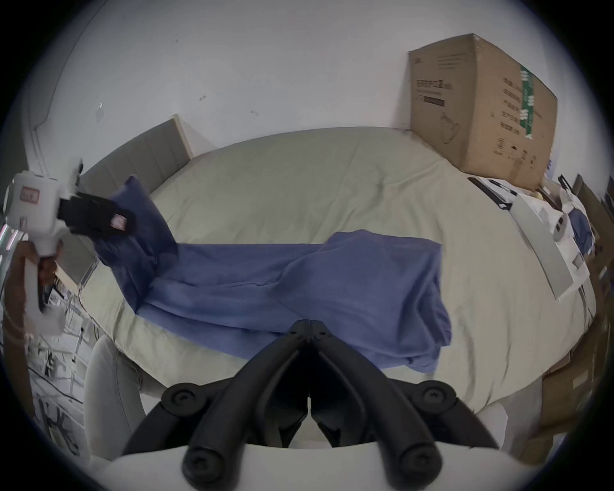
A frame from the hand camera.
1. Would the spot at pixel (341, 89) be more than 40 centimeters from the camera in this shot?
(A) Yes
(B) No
(A) Yes
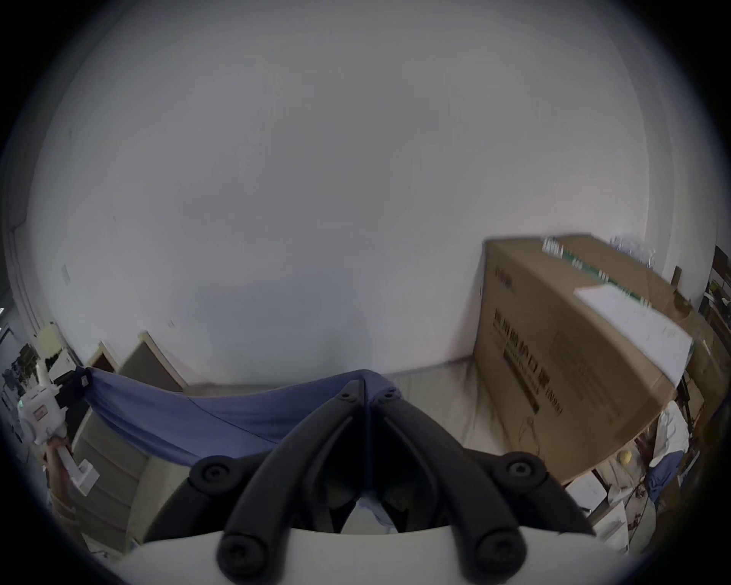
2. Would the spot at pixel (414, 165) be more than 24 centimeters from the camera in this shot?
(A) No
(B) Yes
(B) Yes
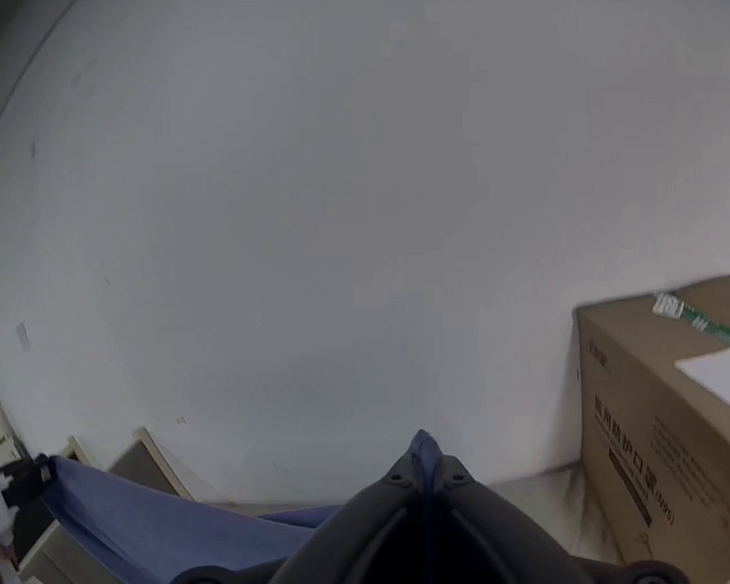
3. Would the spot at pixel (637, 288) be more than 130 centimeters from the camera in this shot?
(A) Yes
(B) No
(B) No
